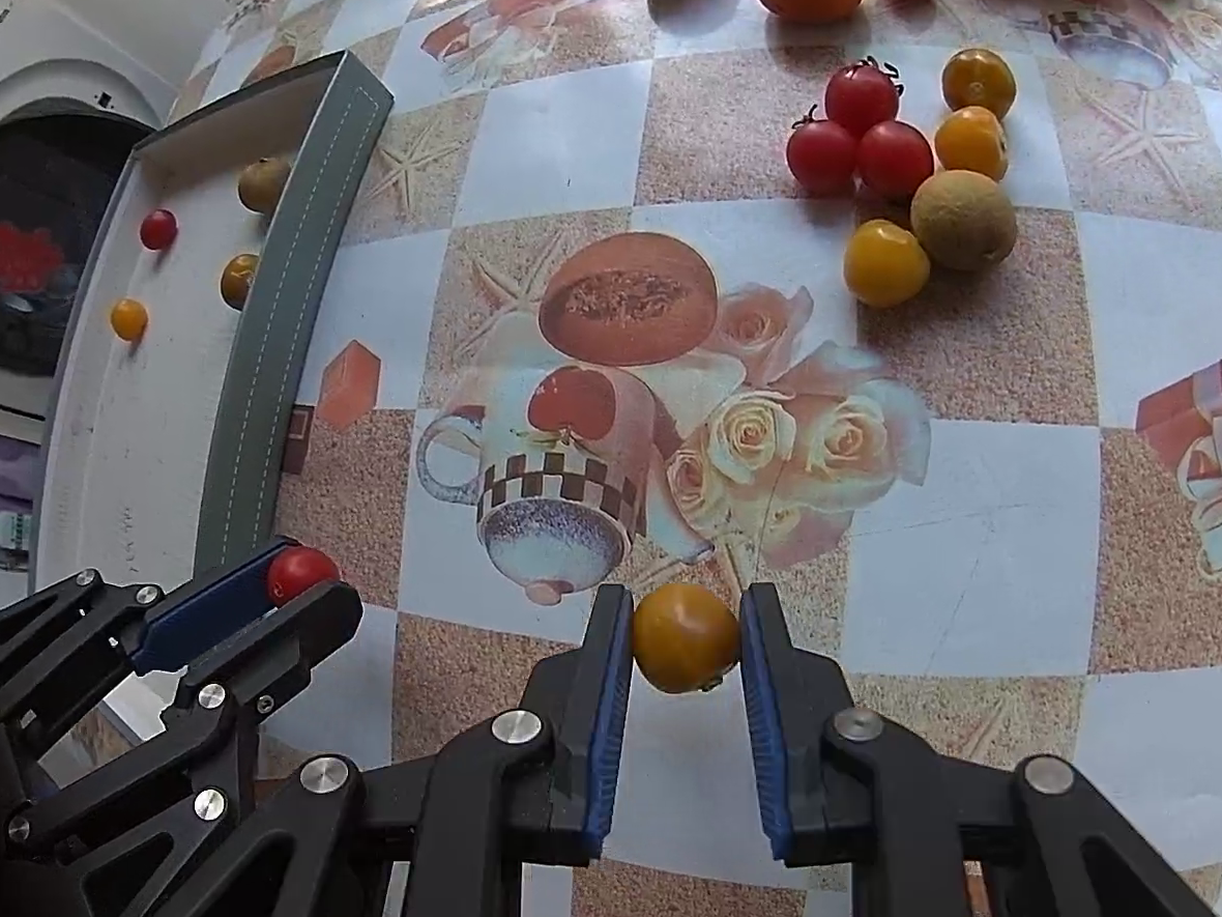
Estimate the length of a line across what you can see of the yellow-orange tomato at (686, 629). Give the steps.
Physical span ≈ 2.1 cm
Edge pixels: (686, 583), (686, 693)
Span in pixels = 693 - 583 = 110 px
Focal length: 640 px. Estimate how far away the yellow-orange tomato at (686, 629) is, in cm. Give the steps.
Distance from the camera = focal length * physical span / span in pixels = 640 * 2.1 / 110 = 12.2 cm
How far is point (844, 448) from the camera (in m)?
0.155
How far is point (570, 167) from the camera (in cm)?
19.2
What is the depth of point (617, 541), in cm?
16.6
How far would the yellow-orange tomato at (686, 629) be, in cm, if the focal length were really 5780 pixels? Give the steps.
Distance from the camera = focal length * physical span / span in pixels = 5780 * 2.1 / 110 = 110.3 cm
